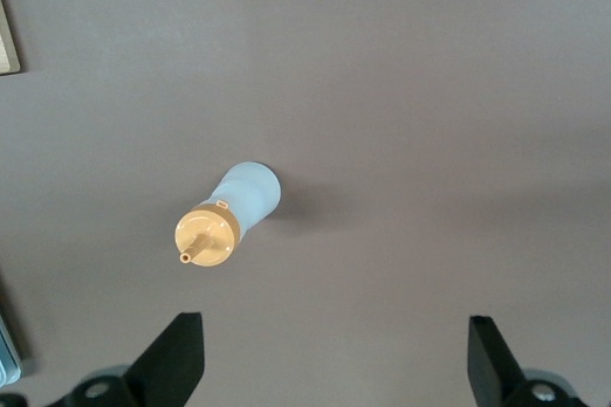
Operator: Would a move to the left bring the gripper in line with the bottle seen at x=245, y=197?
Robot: Yes.
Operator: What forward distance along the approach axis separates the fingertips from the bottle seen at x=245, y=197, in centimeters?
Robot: 29.2 cm or so.
